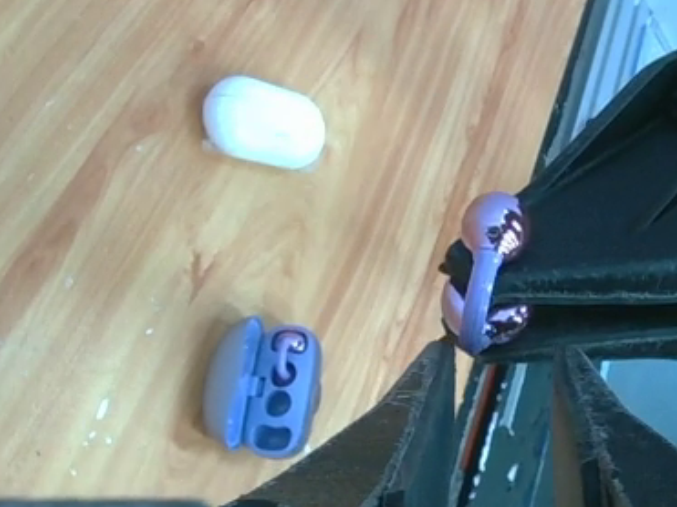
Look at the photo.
1. does the camera sit more than 9 inches from pixel (400, 55)
Yes.
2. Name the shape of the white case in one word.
Oval
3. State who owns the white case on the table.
Can't tell from the photo.
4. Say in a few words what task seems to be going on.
Putting earbuds into their case
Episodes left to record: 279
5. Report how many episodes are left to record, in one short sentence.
There are 279 episodes left to record.
